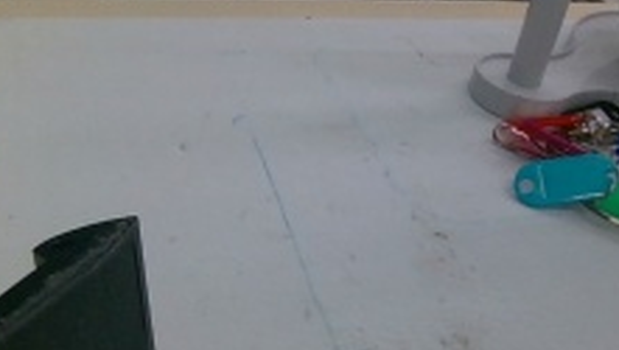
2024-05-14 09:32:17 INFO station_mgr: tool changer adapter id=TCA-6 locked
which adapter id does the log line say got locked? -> The log gives the adapter id as TCA-6.
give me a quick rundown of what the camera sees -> A pale, slightly marked work surface fills most of the view, with a thin blue line drawn on it. On the right there's a grey stand base with a bunch of colourful tags or keyrings in front of it. A dark piece, probably part of the gripper, pokes in at the lower left.
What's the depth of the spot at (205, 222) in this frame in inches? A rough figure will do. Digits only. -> 10
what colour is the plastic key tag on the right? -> Teal blue
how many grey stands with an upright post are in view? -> There is one, at the top right.
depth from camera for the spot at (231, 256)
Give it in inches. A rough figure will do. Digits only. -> 9
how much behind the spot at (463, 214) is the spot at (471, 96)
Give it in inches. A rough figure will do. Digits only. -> 3
